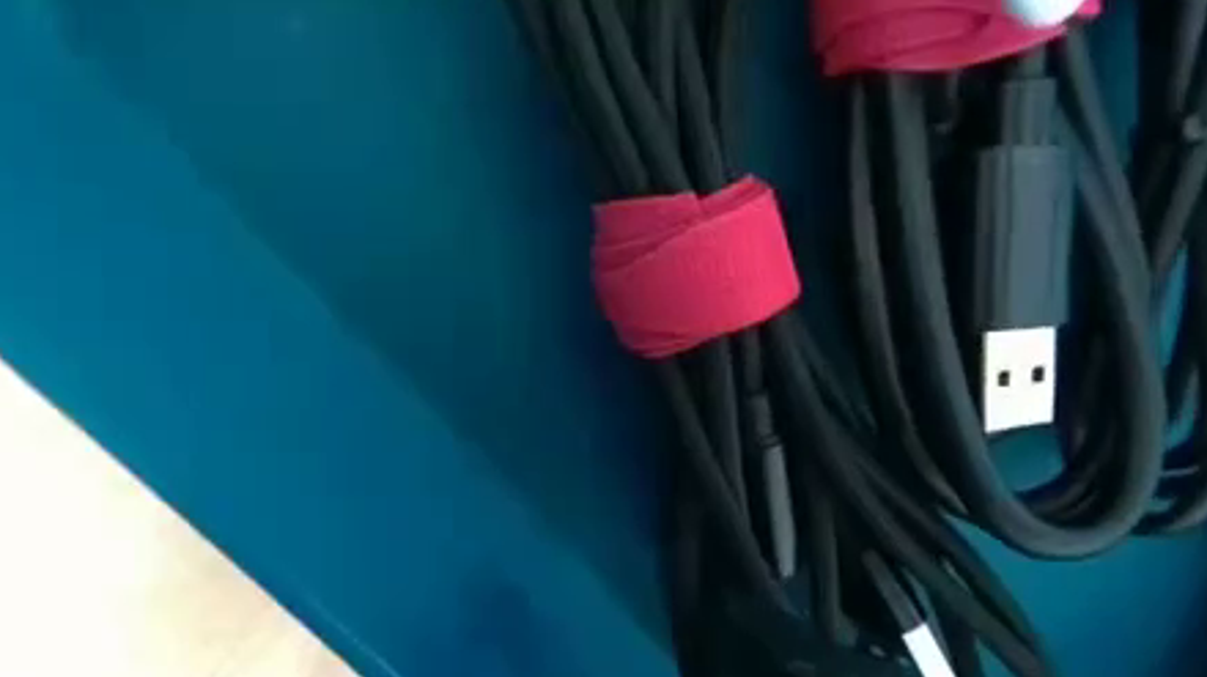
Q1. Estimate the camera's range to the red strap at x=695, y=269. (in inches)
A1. Close to 4 in.

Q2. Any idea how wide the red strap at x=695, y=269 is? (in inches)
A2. Best guess: 1 in.

